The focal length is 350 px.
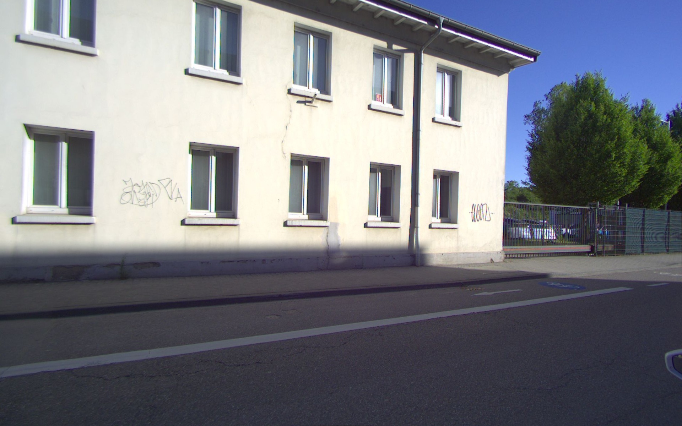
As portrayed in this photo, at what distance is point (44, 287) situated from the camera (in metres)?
6.08

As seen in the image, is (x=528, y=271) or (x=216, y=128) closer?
(x=216, y=128)

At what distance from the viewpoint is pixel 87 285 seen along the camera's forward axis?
6.31 meters

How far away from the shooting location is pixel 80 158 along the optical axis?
6.85 m

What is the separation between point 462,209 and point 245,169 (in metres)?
6.77

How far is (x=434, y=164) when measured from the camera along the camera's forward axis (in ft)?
34.2

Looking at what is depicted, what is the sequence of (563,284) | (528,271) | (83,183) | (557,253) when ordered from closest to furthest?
1. (83,183)
2. (563,284)
3. (528,271)
4. (557,253)

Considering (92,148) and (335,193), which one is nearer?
(92,148)

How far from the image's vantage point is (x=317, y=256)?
8.66 m

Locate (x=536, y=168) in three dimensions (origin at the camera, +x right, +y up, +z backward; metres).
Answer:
(8.97, 2.10, -16.29)

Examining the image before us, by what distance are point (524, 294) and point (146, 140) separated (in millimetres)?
8220

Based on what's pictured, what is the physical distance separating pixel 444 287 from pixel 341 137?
14.2 feet

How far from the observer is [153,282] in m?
6.84

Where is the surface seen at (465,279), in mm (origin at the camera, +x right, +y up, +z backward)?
(2984, -1508, -8574)

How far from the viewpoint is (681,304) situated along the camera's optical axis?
261 inches

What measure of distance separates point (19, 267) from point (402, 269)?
313 inches

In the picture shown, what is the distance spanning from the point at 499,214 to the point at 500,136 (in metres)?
2.53

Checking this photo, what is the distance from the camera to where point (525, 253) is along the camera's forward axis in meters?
13.2

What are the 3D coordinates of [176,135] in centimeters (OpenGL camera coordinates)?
(-344, 159, -718)

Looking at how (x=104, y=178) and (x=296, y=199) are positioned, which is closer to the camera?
(x=104, y=178)

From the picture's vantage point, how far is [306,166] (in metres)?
8.97

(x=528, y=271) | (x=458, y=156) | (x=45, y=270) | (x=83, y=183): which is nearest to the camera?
(x=45, y=270)

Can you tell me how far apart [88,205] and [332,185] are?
512 centimetres
